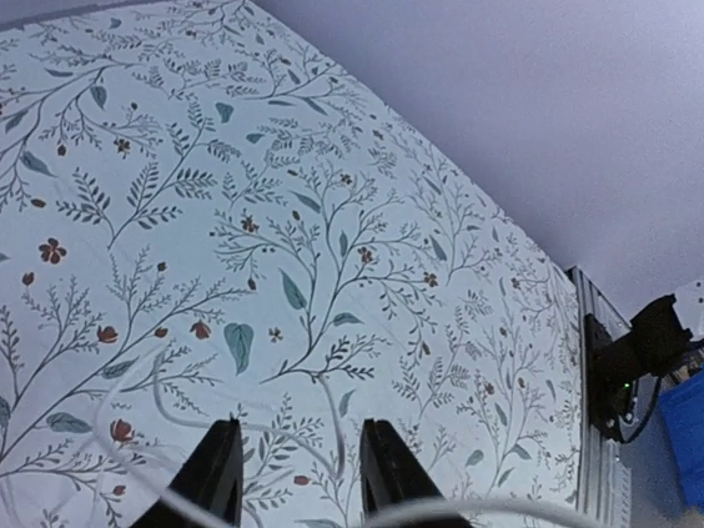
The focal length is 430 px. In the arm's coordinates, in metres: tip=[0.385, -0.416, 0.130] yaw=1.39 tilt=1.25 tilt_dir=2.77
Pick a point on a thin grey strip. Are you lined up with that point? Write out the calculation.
Thin grey strip: at (20, 23)
Going straight down, the gripper lands at: (171, 484)
Offset right in the image ~ -0.243 m
Offset up in the image ~ 0.342 m
Image right, in the arm's axes = (cos(yaw), sin(yaw)) = (cos(1.39), sin(1.39)) = (0.180, 0.984)
Image up, in the arm's axes = (-sin(yaw), cos(yaw)) = (-0.984, 0.180)
Move = offset right * image right + offset up * image up = -0.243 * (0.180, 0.984) + 0.342 * (-0.984, 0.180) = (-0.380, -0.178) m
New position = tip + move = (0.385, -0.416) + (-0.380, -0.178) = (0.005, -0.594) m
Distance to move = sqrt((-0.380)**2 + (-0.178)**2) = 0.420 m
Lined up (within 0.02 m)? 0.420 >= 0.02, so no
